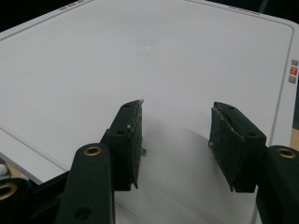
Q: Camera-to-spot at pixel (38,105) range in mm? Reply in plain English.
A: The depth of the spot at pixel (38,105) is 126 mm.
Q: Guess how far the top shelf located at (103,60) is from the lens. [mm] Reply in plain English.
A: The camera is separated from the top shelf located at (103,60) by 159 mm.
Q: Work out how far the spot at pixel (126,87) is from the camera's viewpoint. [mm] Reply in plain English.
A: In this image, the depth of the spot at pixel (126,87) is roughly 139 mm.
Q: The spot at pixel (52,100): more than 310 mm from the lens or not? Write 1 for yes and 0 for no.
A: 0
Q: I'm wondering how far the spot at pixel (259,105) is from the top shelf located at (103,60). [mm] Reply in plain English.
A: The segment joining the top shelf located at (103,60) and the spot at pixel (259,105) has a length of 117 mm.
Q: Nearer to camera: the spot at pixel (259,105), or the spot at pixel (182,153)? Reply in plain English.
A: For the spot at pixel (259,105) versus the spot at pixel (182,153), closer to the camera is the spot at pixel (182,153).
